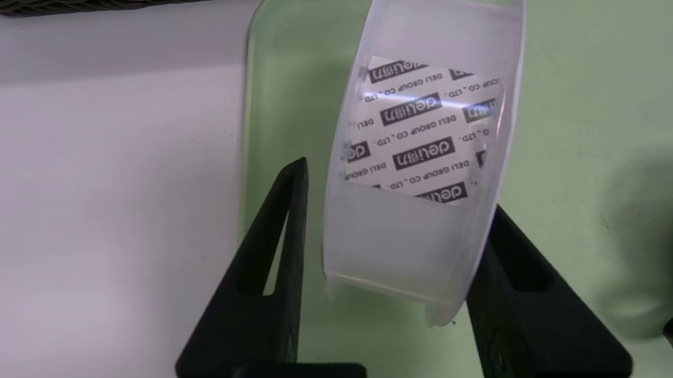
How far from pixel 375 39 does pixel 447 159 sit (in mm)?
39

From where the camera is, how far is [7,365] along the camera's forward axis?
17.4 cm

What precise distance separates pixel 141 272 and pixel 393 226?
5.26 inches

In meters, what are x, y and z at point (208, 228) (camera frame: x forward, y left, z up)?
(0.187, 0.060, -0.018)

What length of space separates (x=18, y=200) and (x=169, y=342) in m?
0.111

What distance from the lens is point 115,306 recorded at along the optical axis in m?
0.179

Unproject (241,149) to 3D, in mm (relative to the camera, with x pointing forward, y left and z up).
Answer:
(199, 47, 20)

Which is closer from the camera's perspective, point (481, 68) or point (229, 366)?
point (229, 366)

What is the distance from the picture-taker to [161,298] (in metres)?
0.178

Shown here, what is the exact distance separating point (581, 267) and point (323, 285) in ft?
0.358

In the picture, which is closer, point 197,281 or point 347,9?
point 197,281

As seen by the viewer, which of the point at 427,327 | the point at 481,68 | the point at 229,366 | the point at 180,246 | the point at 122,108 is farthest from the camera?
the point at 122,108

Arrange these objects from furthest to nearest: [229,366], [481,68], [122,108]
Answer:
[122,108] → [481,68] → [229,366]

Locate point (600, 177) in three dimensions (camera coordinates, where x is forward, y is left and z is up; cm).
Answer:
(17.7, -11.9, 0.5)

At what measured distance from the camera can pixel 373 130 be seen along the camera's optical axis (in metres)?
0.104

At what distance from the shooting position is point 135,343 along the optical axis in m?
0.172

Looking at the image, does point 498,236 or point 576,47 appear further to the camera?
point 576,47

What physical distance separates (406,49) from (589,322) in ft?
0.253

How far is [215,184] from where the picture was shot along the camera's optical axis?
195 millimetres

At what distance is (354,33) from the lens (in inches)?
8.46

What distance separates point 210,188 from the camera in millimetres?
194

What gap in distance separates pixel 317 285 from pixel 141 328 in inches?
3.12

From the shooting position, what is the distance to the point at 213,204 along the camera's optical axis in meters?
0.191
